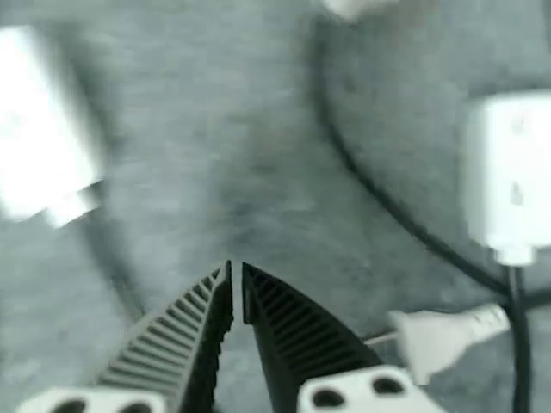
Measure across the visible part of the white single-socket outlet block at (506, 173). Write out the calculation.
Actual size ≈ 5.7 cm
Opposite edges: (506, 94), (506, 264)
Size in pixels = 264 − 94 = 170 px
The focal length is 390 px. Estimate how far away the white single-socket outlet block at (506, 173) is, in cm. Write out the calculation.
Depth = focal length × actual size ÷ size in pixels = 390 × 5.7 ÷ 170 = 13.1 cm
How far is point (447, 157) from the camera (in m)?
0.142
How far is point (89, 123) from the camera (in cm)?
13.7
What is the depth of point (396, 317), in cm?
13.9
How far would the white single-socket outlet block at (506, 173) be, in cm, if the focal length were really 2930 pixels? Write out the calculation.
Depth = focal length × actual size ÷ size in pixels = 2930 × 5.7 ÷ 170 = 98.2 cm
